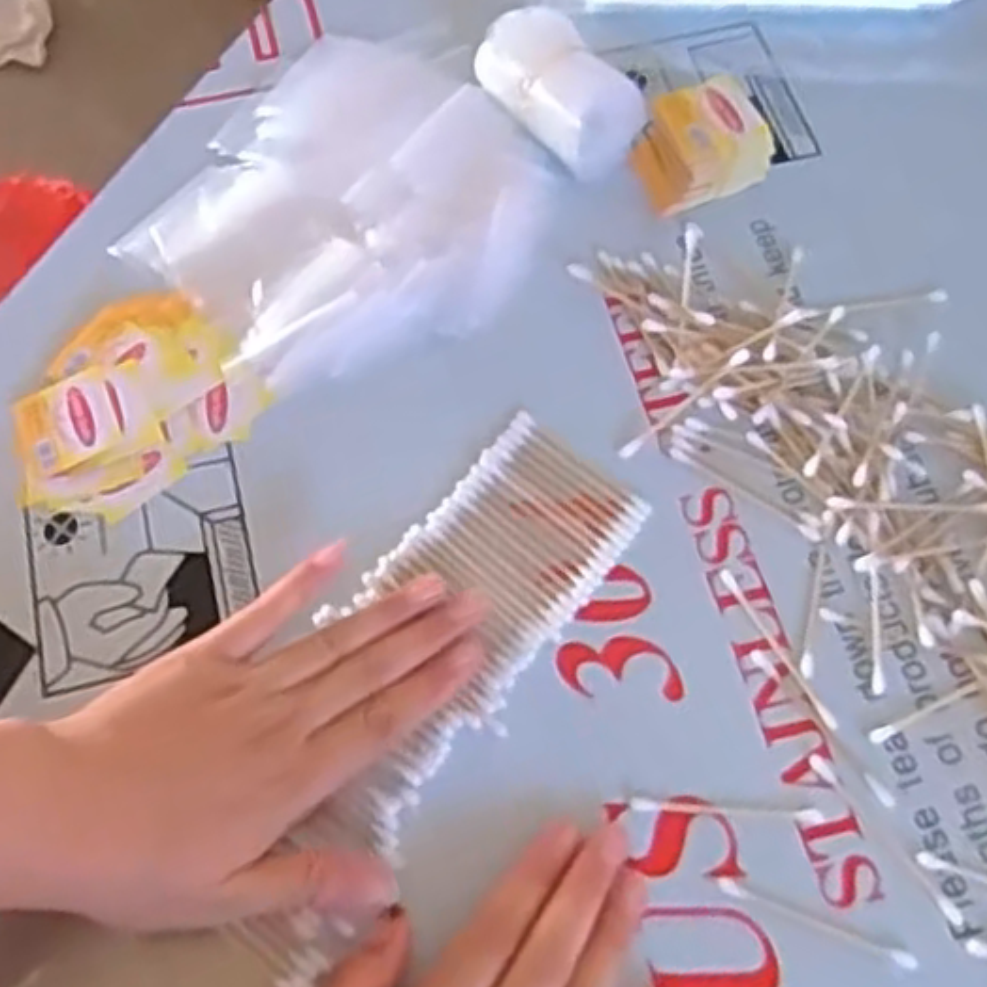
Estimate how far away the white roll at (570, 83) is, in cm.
59.1
